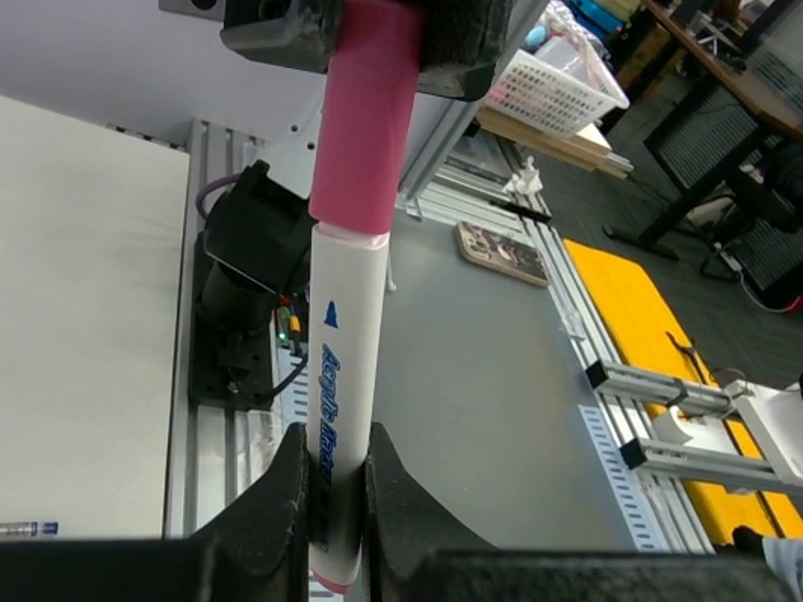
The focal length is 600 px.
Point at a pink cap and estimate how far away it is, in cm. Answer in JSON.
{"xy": [372, 71], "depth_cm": 7.5}
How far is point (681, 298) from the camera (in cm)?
330.4
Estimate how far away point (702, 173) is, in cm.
387.3
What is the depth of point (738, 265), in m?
3.974
